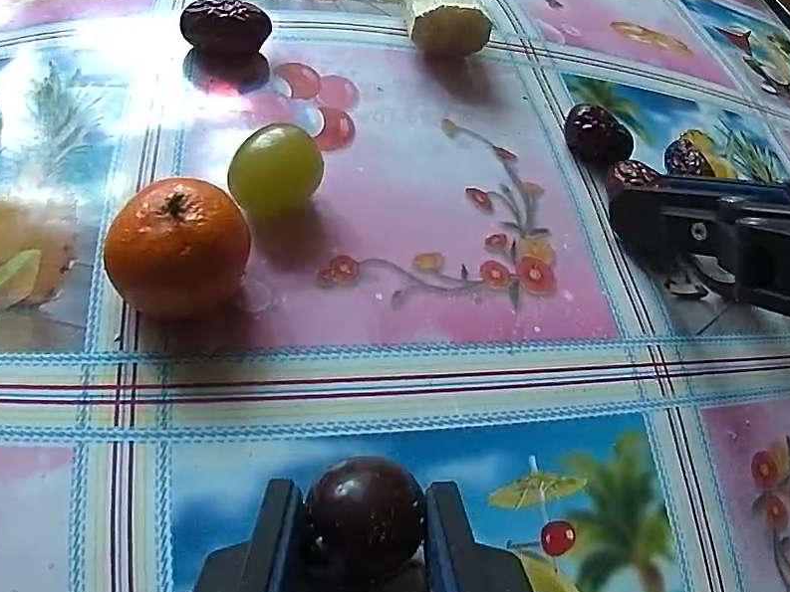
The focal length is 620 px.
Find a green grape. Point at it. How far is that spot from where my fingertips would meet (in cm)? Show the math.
Where the fingertips would meet: at (361, 500), depth ≈ 13.1 cm
Green grape: at (277, 168), depth ≈ 15.0 cm
Ahead = object depth - fingertip depth = 15.0 - 13.1 = 1.9 cm
Right of the fingertips ≈ -2.1 cm
Down from the fingertips ≈ -7.8 cm
Distance = sqrt(ahead^2 + right^2 + down^2) = sqrt(1.9^2 + (-2.1)^2 + (-7.8)^2) = 8.3 cm
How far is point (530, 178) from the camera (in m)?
0.19
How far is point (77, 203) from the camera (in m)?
0.16
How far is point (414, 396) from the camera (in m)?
0.15
